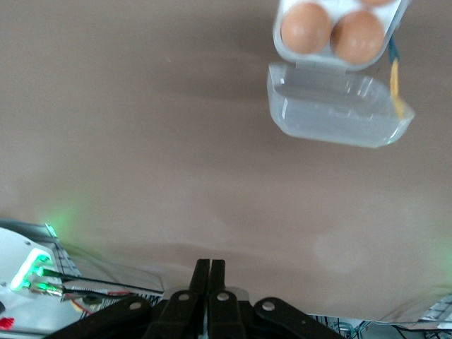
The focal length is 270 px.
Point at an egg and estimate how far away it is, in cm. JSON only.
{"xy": [306, 26], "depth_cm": 22.6}
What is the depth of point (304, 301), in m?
0.648
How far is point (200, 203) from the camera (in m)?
0.447
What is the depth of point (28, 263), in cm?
53.2
